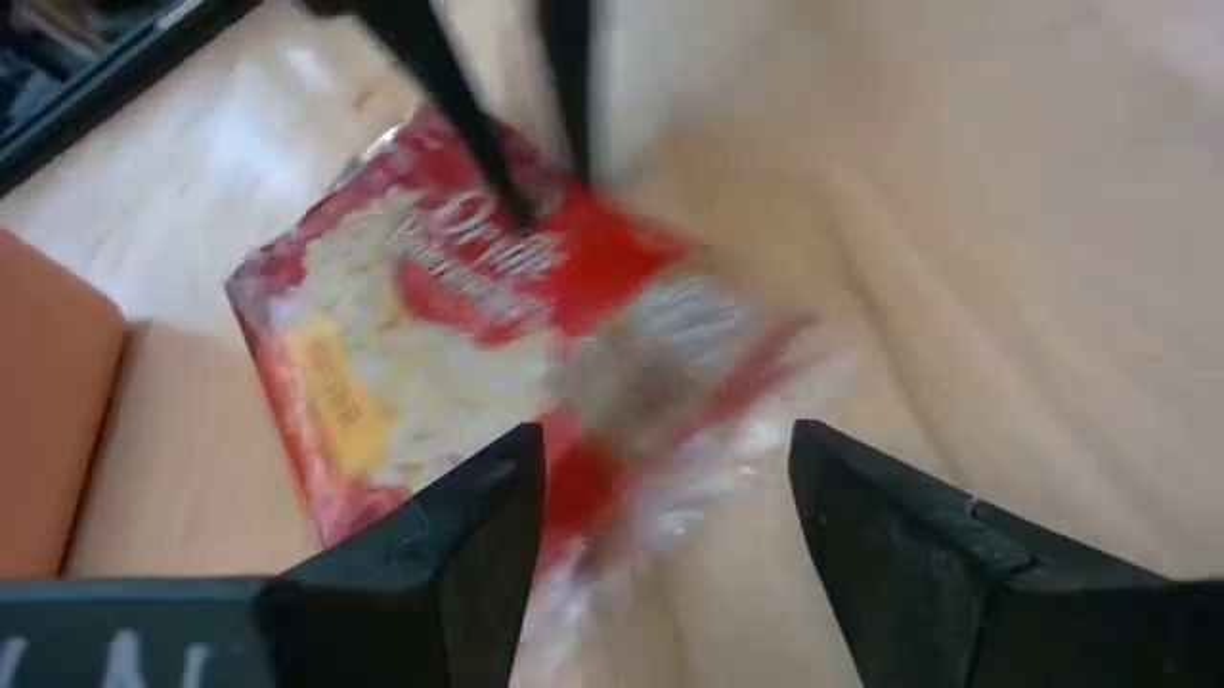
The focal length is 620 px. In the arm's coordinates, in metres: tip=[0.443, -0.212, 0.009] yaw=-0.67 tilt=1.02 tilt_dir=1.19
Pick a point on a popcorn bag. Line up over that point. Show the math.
Popcorn bag: at (444, 325)
Where the gripper would land: (697, 483)
Offset right in the image ≈ -0.062 m
Offset up in the image ≈ 0.051 m
Image right, in the arm's axes = (cos(yaw), sin(yaw)) = (cos(-0.67), sin(-0.67)) = (0.784, -0.621)
Image up, in the arm's axes = (-sin(yaw), cos(yaw)) = (0.621, 0.784)
Move = offset right * image right + offset up * image up = -0.062 * (0.784, -0.621) + 0.051 * (0.621, 0.784) = (-0.017, 0.078) m
Target = tip + move = (0.443, -0.212) + (-0.017, 0.078) = (0.426, -0.134) m
Length of the move = sqrt((-0.017)^2 + 0.078^2) = 0.080 m
Lined up already (within 0.02 m)? 0.080 >= 0.02, so no
